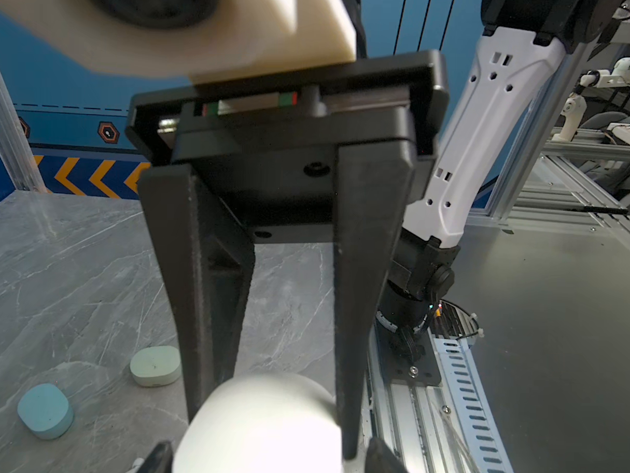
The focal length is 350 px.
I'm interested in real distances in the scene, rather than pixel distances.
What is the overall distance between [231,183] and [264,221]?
3.1 centimetres

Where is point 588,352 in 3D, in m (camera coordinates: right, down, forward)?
(0.367, 0.151, 0.517)

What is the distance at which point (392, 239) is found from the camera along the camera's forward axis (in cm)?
9.7

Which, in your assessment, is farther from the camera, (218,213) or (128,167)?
(128,167)

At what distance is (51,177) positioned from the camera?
739mm

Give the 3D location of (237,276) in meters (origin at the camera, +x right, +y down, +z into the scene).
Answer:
(-0.033, 0.016, 0.143)

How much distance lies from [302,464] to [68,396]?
0.420 m

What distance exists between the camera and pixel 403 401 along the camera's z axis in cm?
41.9

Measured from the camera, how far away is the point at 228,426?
86 mm

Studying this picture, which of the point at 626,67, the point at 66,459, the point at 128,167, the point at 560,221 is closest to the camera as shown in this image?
the point at 66,459

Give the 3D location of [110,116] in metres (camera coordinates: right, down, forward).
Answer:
(-0.415, -0.226, 0.672)

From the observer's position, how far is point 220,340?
4.88 inches

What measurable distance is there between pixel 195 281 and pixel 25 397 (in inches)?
15.33

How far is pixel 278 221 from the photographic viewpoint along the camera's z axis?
0.143m

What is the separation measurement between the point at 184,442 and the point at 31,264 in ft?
2.015

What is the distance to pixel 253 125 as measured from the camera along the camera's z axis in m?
0.105

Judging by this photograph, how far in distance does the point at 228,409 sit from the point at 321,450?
2.7cm

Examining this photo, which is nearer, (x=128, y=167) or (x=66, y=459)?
(x=66, y=459)

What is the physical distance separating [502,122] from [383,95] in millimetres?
308

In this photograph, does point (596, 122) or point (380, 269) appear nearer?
point (380, 269)

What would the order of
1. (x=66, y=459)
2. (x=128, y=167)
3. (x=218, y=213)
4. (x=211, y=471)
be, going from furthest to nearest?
(x=128, y=167)
(x=66, y=459)
(x=218, y=213)
(x=211, y=471)

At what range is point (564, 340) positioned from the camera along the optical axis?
52.7cm

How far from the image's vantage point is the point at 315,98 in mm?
104
